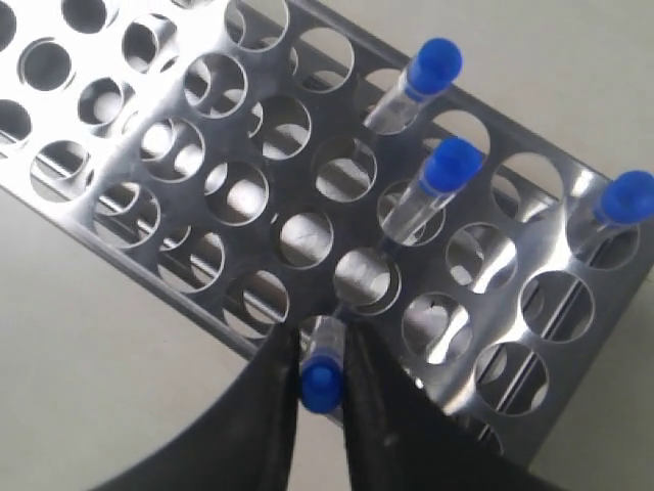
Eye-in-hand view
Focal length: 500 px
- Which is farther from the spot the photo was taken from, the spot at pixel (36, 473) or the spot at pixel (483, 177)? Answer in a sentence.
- Looking at the spot at pixel (36, 473) and the spot at pixel (483, 177), the one further back is the spot at pixel (36, 473).
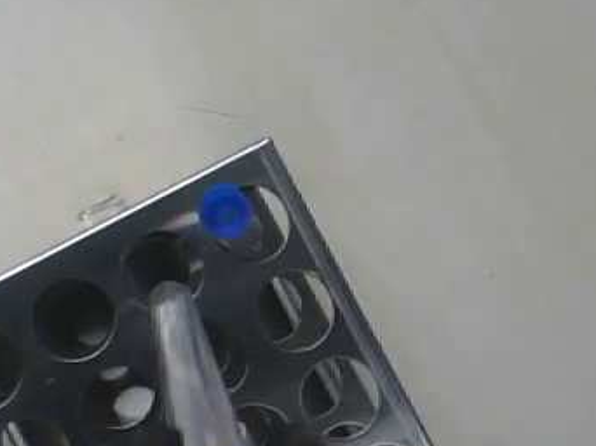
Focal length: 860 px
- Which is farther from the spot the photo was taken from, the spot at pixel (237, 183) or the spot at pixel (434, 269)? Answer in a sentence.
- Looking at the spot at pixel (237, 183) and the spot at pixel (434, 269), the one further back is the spot at pixel (434, 269).
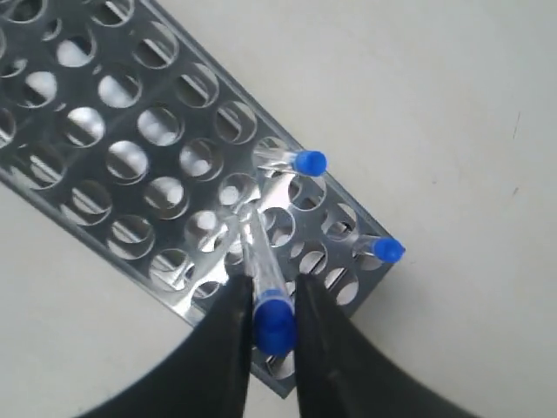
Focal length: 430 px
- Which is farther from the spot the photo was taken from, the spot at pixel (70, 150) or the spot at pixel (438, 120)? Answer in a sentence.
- Looking at the spot at pixel (70, 150) and the spot at pixel (438, 120), the one further back is the spot at pixel (438, 120).
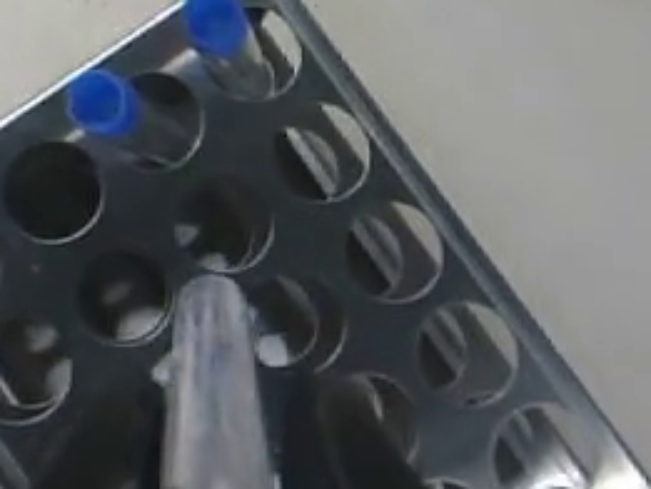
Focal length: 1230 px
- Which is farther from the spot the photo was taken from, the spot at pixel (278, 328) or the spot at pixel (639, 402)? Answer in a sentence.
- Looking at the spot at pixel (278, 328) and the spot at pixel (639, 402), the one further back is the spot at pixel (639, 402).
